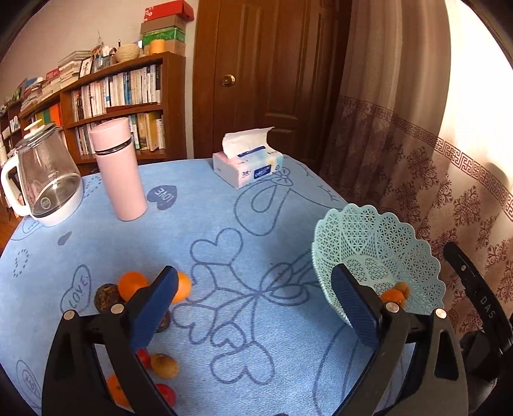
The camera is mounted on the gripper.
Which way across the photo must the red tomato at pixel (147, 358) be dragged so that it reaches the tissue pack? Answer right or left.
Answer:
right
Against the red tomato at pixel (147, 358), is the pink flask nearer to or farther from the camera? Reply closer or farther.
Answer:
farther
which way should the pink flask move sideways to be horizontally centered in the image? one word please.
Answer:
right
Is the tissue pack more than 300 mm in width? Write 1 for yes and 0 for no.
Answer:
0
